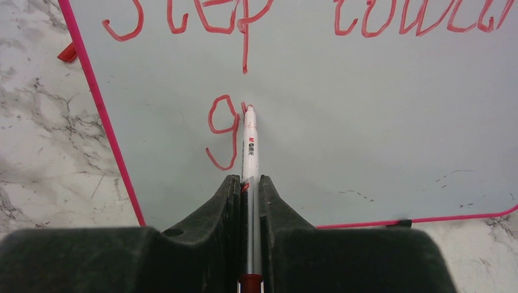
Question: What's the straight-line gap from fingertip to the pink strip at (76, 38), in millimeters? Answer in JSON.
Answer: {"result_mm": 139}

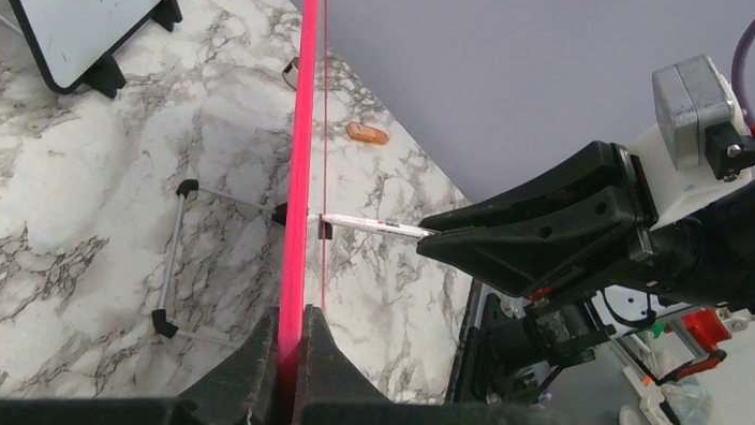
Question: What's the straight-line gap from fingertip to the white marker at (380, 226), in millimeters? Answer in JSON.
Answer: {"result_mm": 185}

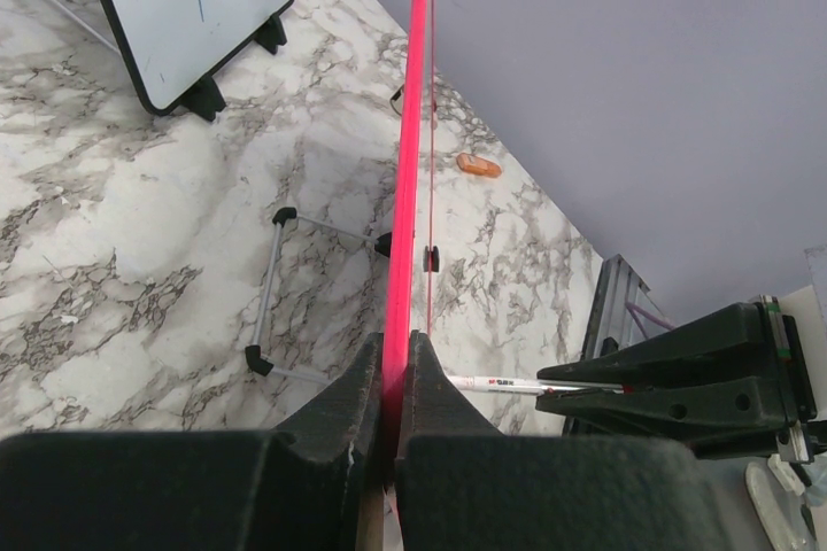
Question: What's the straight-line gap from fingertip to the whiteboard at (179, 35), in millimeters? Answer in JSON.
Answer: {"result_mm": 369}

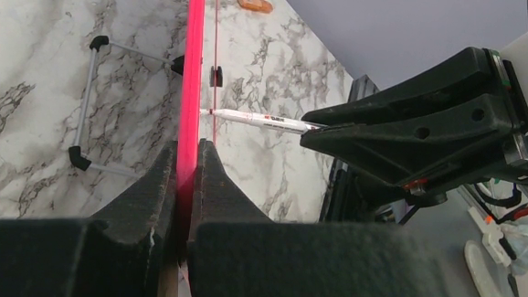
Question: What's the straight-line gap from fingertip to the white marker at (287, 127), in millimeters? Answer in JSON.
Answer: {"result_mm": 156}

